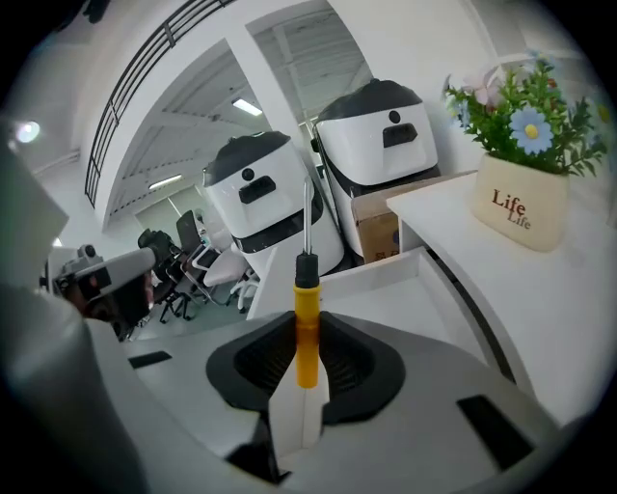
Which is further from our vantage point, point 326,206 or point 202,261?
point 202,261

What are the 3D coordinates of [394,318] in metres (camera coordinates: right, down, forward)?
(0.170, 0.150, 0.249)

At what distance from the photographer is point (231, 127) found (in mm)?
2842

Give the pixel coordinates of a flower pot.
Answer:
(520, 204)

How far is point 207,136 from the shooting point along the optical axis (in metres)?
2.607

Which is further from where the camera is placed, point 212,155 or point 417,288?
point 212,155

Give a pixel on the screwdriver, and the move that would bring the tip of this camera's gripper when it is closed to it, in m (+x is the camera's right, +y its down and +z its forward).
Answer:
(306, 323), offset (0.005, 0.003, -0.012)

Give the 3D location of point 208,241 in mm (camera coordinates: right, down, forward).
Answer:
(-1011, -22, 1300)

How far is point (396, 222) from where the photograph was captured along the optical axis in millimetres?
361

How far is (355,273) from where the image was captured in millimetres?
303

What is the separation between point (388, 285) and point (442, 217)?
0.205 m

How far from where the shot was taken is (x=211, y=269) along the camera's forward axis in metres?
1.157

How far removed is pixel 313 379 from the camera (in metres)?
0.097

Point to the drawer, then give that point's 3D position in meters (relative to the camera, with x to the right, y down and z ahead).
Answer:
(395, 290), at (0.195, 0.106, 0.294)

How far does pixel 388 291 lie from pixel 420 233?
0.624 ft

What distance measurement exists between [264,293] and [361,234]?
0.313 meters

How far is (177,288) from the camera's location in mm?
1201

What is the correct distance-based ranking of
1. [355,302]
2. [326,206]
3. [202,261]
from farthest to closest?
[202,261] → [326,206] → [355,302]

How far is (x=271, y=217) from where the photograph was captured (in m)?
0.660

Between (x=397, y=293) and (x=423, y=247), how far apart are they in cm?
11.7
